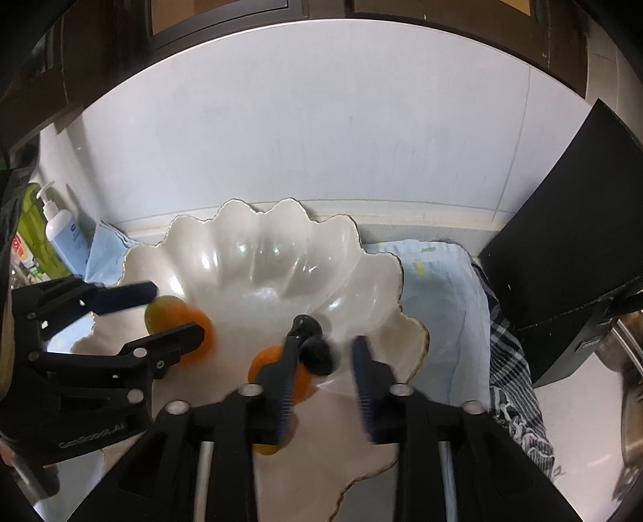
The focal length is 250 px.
### Where in the image do you see a dark round fruit, and how far from the camera (in cm)? If something is missing from the image, reply "absent".
(318,355), 11.3 centimetres

### Find the checked cloth. Give the pixel, then the depth in cm. If something is missing from the image, reply "absent".
(510,361), 16.6 centimetres

